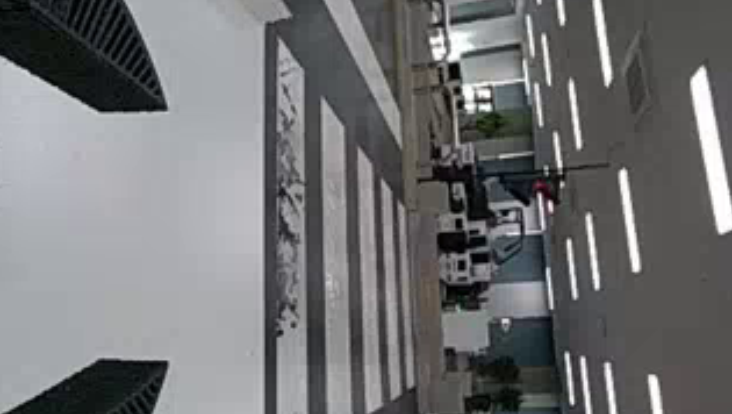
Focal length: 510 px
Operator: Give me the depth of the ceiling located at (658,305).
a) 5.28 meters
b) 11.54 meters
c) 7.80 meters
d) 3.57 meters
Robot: a)
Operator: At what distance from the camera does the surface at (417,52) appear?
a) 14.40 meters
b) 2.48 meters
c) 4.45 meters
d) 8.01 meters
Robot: d)
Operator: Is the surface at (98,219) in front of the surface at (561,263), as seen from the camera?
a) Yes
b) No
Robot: a)
